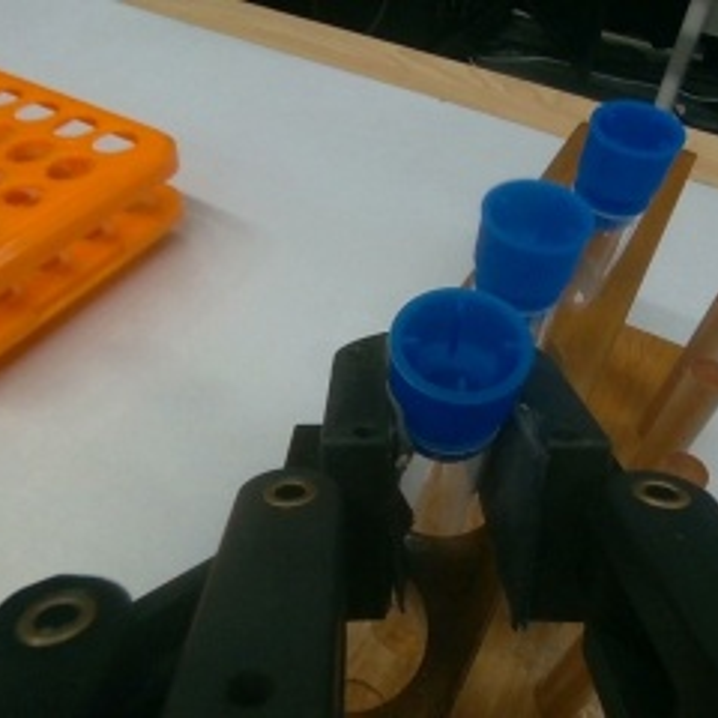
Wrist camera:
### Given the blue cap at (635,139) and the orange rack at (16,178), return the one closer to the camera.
blue cap

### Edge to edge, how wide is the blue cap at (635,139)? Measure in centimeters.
1.4

